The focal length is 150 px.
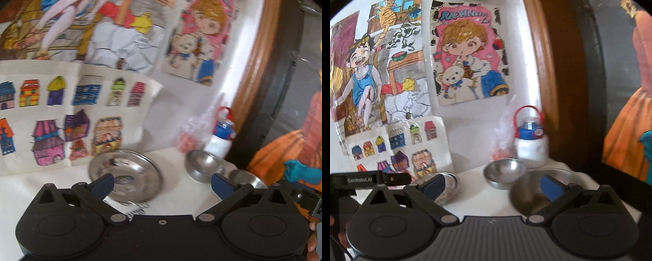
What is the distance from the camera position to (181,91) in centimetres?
42.9

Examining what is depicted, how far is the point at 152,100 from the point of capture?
376 mm

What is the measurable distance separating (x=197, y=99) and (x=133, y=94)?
0.830 feet

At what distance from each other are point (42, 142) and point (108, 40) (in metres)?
0.24

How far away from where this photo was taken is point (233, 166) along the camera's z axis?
0.54 m

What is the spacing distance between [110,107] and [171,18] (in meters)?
0.25

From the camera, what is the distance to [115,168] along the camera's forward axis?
34.1cm

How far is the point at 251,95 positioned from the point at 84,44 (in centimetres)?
55.2

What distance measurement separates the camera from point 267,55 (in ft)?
1.31

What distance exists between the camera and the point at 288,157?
0.56 m

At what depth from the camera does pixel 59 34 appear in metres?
0.16

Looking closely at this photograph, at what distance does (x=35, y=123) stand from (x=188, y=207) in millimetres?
371

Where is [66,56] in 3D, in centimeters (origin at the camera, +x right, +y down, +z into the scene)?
(-16.2, -13.9, 18.9)

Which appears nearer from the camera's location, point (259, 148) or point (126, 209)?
point (126, 209)

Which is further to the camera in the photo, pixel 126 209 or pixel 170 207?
pixel 170 207

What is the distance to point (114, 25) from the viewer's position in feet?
0.68

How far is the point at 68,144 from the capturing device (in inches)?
11.02

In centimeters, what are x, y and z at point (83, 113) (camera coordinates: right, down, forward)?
(-15.8, -5.1, 27.2)

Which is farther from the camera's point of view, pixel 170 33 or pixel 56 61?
pixel 170 33

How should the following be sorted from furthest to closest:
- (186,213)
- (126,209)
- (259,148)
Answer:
(259,148) > (186,213) > (126,209)

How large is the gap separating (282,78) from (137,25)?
2.342 ft

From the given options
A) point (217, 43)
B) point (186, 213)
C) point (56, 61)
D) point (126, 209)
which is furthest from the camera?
point (217, 43)

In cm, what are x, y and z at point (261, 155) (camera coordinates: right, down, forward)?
(52.5, 9.3, 67.2)
